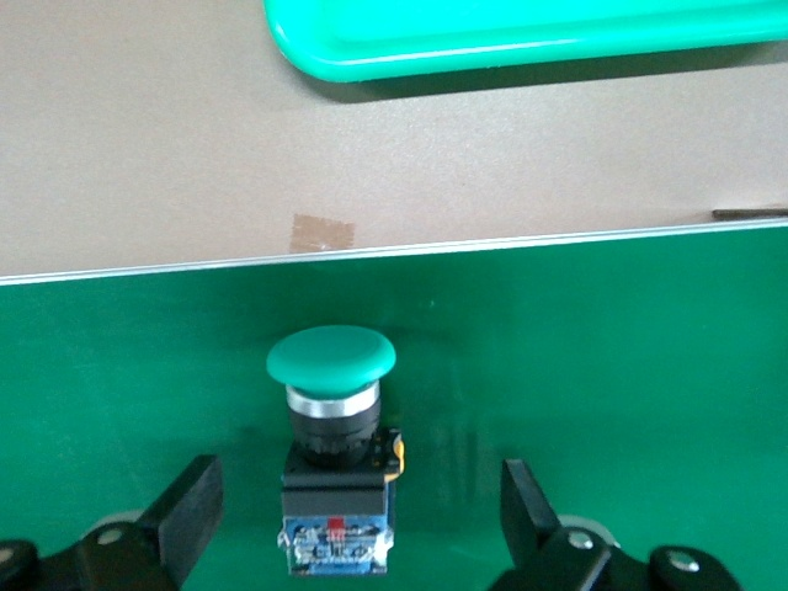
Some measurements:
**Relative move from jaws to the green tray at pixel <337, 40> in m? Reply in plain English.**
0.014 meters to the left, 0.166 meters up and 0.062 meters forward in the hand's frame.

**Find the gripper-frame vertical offset from the pointing axis to the green button at pixel <329, 362>. I need it in m. Tell me briefly.**
Looks like 0.042 meters up.

**Find the left/right offset of the green button at pixel <329, 362> relative to the tips of the gripper. I need it in m. Answer in a sentence.**
My estimate is 0.010 meters to the left.

**The green button at pixel <329, 362> is how far from the camera in m? Tell me briefly.**
Roughly 0.145 meters from the viewpoint.

